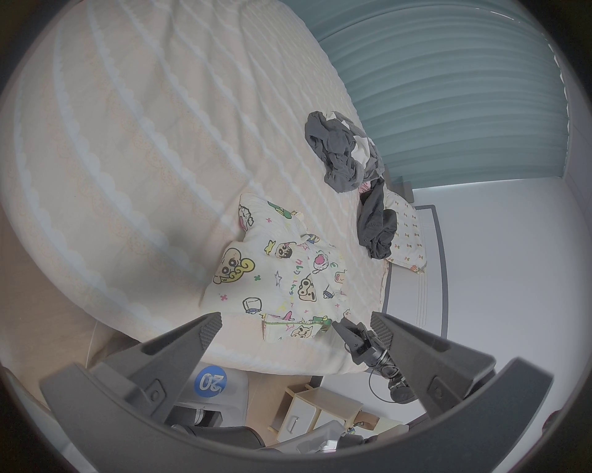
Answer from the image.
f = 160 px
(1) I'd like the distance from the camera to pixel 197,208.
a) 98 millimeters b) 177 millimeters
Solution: b) 177 millimeters
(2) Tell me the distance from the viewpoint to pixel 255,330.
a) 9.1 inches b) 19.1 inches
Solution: a) 9.1 inches
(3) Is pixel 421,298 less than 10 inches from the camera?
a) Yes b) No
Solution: b) No
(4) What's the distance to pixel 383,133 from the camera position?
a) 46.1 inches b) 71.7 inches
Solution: a) 46.1 inches
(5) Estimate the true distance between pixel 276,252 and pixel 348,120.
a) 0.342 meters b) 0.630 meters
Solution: b) 0.630 meters
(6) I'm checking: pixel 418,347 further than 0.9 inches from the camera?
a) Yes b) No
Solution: a) Yes
